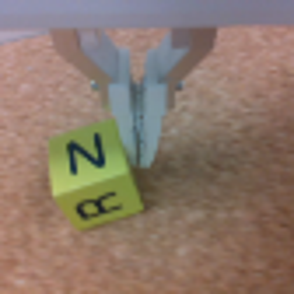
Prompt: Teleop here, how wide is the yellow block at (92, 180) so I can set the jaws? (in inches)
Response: approximately 1.3 inches

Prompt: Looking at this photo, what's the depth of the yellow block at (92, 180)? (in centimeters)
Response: approximately 15.6 centimeters

